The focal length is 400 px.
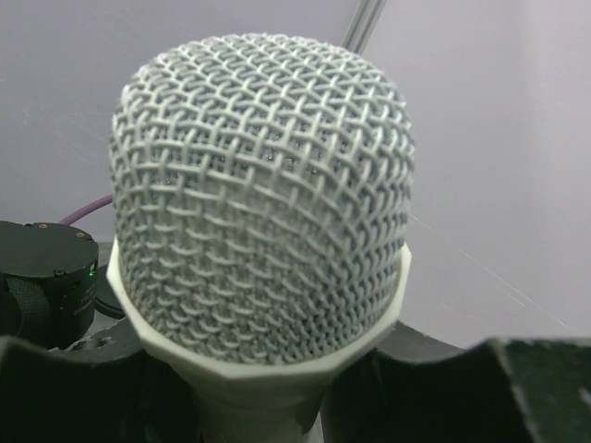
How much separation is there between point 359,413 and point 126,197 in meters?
0.051

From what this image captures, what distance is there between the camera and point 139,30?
1.882 feet

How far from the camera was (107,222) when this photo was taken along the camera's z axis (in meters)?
0.694

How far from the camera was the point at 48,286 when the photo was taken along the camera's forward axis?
7.43 inches

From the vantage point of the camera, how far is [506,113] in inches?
22.38

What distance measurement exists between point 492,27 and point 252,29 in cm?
36.3

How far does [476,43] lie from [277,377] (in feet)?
2.187

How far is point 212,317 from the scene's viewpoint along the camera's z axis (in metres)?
0.060

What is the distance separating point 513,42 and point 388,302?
62.5 cm

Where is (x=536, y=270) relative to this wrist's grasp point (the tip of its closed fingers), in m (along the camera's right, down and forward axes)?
(0.319, 0.046, 0.379)

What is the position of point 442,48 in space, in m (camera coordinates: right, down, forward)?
(0.230, -0.273, 0.645)

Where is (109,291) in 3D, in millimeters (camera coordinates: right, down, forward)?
(-254, 95, 525)

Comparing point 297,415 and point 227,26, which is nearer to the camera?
point 297,415

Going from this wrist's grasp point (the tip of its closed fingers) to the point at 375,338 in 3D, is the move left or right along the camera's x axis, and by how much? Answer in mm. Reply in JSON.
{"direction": "right", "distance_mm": 27}

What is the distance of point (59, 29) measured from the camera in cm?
52.0

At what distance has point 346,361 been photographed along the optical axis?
0.068 metres

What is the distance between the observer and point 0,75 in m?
0.511

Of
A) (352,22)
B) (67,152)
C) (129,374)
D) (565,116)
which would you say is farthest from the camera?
(352,22)

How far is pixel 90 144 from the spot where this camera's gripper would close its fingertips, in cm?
59.0

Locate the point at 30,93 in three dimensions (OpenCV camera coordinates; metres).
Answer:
(-0.380, -0.184, 0.541)

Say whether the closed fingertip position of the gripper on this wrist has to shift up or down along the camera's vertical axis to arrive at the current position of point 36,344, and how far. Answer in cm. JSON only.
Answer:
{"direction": "down", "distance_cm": 4.7}

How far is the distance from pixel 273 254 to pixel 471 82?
2.110 feet

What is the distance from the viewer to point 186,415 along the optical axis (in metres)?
0.087

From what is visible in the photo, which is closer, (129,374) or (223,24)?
(129,374)

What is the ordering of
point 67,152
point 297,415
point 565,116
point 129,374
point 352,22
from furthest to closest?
point 352,22 > point 67,152 > point 565,116 > point 297,415 > point 129,374

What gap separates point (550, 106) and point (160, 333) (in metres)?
0.603

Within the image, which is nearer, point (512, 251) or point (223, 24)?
point (512, 251)
